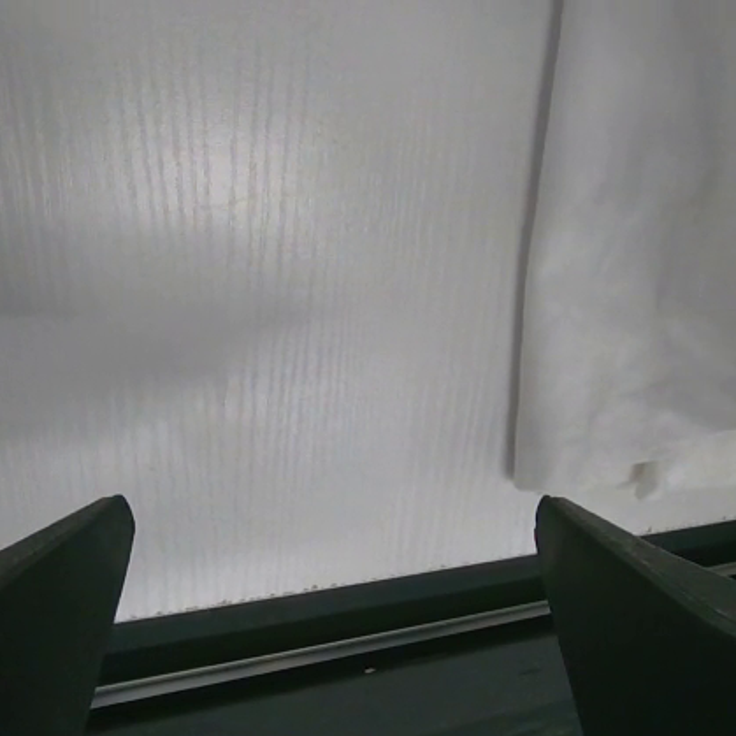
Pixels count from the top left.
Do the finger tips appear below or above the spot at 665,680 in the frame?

above

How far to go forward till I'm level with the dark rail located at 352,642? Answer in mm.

18 mm

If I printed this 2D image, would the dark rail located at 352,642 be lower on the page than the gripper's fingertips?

yes

